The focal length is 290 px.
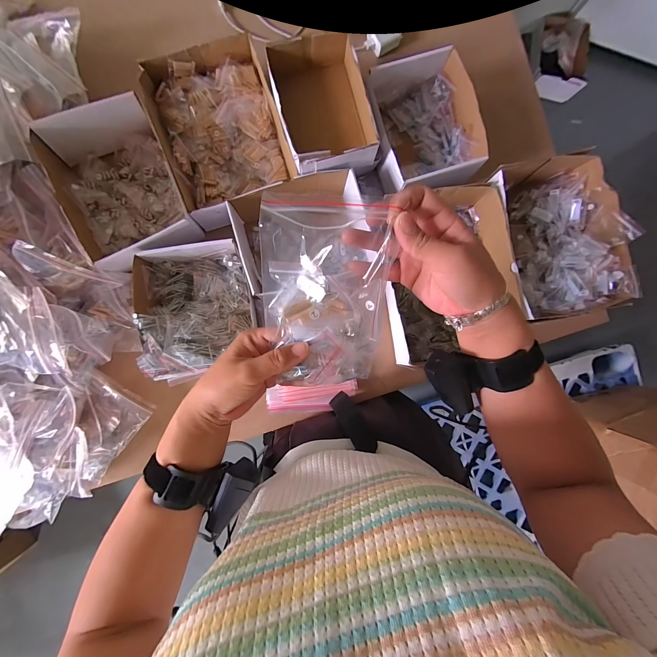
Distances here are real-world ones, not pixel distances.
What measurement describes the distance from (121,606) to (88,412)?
0.404 metres

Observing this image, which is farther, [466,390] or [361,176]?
[361,176]

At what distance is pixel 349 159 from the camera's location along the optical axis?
49.2 cm

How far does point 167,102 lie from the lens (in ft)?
1.736

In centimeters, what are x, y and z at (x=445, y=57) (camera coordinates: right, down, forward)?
(21.3, -49.3, 52.5)

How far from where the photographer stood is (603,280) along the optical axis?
0.530 meters

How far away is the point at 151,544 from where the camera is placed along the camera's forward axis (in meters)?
0.265

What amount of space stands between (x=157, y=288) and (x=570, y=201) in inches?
31.56

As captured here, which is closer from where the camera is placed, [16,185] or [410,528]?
[410,528]

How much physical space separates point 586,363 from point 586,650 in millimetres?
1407

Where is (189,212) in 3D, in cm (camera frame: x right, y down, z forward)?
(-24.0, -20.0, 50.0)

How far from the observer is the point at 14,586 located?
1316mm

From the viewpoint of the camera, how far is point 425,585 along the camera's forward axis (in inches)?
6.14

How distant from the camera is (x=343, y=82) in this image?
0.528m

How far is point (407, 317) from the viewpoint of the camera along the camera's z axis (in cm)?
56.2

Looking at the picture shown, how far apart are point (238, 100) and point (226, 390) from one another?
558mm

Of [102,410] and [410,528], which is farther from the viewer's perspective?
[102,410]

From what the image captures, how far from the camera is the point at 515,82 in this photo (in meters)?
0.586

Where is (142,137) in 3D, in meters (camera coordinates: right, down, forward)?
(-0.346, -0.356, 0.539)

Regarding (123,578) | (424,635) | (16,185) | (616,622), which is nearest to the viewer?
(424,635)

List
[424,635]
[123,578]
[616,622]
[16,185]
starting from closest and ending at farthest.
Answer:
[424,635]
[616,622]
[123,578]
[16,185]

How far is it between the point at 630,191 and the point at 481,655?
185.8cm

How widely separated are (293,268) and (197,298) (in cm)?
33.5
